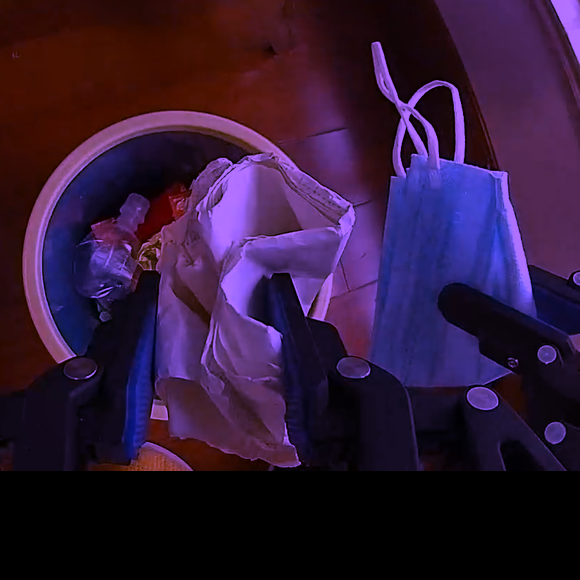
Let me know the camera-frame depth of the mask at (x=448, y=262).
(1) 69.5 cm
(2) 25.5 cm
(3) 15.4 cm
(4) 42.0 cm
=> (3)
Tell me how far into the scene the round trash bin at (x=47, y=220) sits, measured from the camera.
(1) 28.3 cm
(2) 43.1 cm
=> (1)
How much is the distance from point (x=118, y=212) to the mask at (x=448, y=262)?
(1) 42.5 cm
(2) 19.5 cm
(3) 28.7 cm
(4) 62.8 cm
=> (1)
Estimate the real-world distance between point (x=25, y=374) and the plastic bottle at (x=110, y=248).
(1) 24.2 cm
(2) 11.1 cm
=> (1)
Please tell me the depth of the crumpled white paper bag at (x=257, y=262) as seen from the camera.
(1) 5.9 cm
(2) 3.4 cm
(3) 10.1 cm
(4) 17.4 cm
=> (3)
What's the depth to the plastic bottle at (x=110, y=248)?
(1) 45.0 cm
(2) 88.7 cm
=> (1)
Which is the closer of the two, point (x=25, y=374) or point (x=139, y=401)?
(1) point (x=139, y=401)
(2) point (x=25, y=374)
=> (1)
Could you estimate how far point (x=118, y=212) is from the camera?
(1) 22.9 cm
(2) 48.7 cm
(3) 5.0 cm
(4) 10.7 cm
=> (2)
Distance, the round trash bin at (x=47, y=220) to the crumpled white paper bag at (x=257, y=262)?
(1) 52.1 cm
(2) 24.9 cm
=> (2)
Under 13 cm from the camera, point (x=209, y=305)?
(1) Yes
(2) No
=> (1)
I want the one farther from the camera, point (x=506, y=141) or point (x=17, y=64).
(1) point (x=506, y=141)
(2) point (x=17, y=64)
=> (1)
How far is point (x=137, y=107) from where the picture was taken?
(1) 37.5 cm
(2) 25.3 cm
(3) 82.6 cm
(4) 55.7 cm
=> (4)
